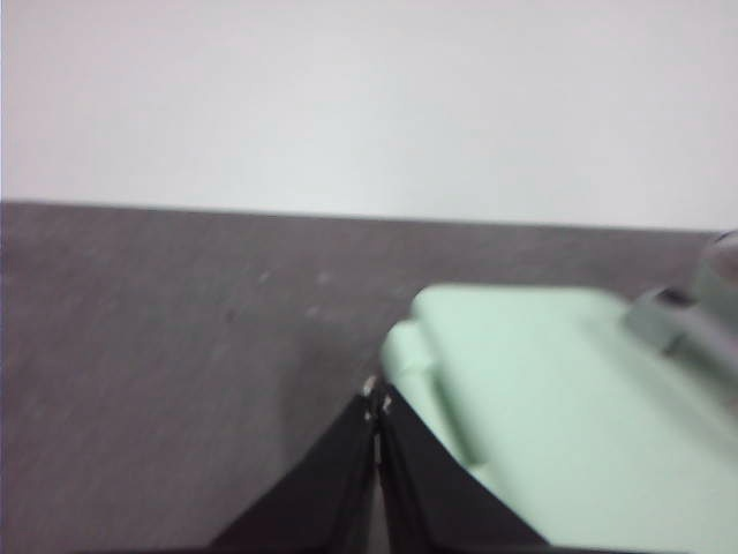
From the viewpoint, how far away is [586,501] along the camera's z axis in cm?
22.0

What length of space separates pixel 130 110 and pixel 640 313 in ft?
1.959

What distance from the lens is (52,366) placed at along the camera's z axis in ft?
1.291

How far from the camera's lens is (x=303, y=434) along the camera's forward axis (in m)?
0.360

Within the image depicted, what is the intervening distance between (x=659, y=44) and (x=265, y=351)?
2.177 ft

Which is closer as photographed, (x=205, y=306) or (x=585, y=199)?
(x=205, y=306)

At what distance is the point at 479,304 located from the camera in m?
0.370

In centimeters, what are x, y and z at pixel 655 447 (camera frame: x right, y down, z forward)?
(13.4, 8.2, 25.4)

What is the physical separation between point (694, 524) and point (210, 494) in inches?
9.77

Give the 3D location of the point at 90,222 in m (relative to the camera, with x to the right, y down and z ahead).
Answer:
(-0.345, -0.067, 0.633)

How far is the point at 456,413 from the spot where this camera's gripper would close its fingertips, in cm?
16.8

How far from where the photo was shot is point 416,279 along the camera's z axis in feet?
1.937

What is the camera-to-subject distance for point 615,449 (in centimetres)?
24.9

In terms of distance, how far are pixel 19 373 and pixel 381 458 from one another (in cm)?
37.7

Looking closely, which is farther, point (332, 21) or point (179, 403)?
point (332, 21)

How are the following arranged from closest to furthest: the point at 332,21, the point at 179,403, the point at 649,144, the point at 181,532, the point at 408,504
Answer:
1. the point at 408,504
2. the point at 181,532
3. the point at 179,403
4. the point at 332,21
5. the point at 649,144

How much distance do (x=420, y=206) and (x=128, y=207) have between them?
394 mm

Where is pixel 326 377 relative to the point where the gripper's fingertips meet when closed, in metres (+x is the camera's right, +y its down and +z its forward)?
(-0.041, 0.050, 0.294)

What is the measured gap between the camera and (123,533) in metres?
0.281

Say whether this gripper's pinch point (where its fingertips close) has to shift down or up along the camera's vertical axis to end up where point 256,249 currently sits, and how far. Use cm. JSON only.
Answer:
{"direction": "up", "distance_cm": 6.2}

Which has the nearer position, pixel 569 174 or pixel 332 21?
pixel 332 21

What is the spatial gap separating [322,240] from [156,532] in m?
0.420

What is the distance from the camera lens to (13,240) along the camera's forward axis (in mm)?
567

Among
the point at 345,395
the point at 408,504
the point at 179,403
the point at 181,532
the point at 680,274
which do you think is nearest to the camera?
the point at 408,504

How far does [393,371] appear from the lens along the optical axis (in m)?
0.324

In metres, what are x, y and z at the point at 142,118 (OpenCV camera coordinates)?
(-0.286, -0.194, 0.641)

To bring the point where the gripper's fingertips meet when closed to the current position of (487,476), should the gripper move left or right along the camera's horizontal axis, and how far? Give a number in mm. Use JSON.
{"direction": "right", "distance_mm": 49}
